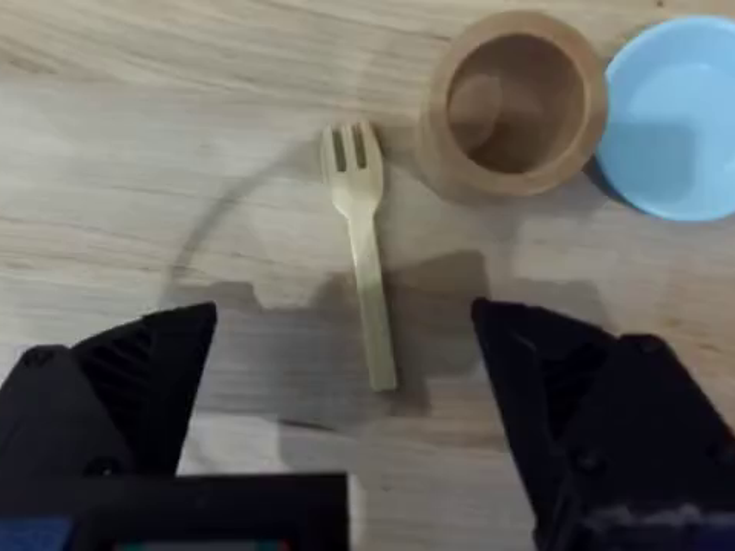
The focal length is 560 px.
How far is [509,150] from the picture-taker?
21.8 centimetres

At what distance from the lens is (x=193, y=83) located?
23.5 cm

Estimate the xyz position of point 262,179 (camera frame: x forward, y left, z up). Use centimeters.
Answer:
(23.8, 4.5, 4.1)

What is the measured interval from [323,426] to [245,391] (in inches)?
1.48

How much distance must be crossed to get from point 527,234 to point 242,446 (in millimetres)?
154

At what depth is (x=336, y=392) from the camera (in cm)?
24.4

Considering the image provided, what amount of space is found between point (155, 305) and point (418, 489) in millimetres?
141

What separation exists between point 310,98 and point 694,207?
162 mm

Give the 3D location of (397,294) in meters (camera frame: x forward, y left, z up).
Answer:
(0.242, -0.013, -0.008)

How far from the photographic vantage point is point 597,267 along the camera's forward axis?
241 mm

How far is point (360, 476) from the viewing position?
247 millimetres

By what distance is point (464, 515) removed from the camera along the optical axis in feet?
0.814

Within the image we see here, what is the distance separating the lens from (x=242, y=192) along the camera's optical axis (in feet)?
0.782

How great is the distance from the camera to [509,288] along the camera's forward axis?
0.241m
